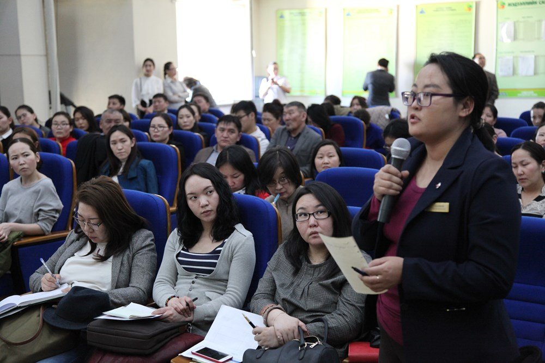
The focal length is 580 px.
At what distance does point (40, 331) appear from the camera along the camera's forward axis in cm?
222

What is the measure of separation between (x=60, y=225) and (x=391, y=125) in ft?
8.39

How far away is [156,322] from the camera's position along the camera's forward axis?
2.13 metres

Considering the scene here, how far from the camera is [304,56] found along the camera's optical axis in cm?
1242

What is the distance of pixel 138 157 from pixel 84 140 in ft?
2.78

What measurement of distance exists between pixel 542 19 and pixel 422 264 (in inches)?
408

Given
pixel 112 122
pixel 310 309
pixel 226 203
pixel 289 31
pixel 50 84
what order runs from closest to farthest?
pixel 310 309, pixel 226 203, pixel 112 122, pixel 50 84, pixel 289 31

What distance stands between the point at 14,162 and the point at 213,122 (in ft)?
14.0

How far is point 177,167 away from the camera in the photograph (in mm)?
4238

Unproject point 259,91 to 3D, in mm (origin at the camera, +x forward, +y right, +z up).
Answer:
(12414, -286, 1938)

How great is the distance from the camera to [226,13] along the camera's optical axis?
12148 mm

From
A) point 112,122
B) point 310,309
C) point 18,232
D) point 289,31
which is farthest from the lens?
point 289,31

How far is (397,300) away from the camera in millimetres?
1381

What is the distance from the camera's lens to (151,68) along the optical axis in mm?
9500

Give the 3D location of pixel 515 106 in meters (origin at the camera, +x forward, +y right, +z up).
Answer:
(10.54, 4.43, 1.36)

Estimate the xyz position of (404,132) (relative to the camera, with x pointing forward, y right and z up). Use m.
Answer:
(4.41, 1.00, 0.37)

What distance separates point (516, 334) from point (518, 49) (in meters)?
9.45

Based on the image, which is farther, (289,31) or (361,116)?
(289,31)

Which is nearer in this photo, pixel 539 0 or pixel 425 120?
pixel 425 120

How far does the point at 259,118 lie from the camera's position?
8.41m

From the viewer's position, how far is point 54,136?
5996mm

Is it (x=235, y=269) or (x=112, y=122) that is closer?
(x=235, y=269)

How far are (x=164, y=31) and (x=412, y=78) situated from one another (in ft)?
15.9
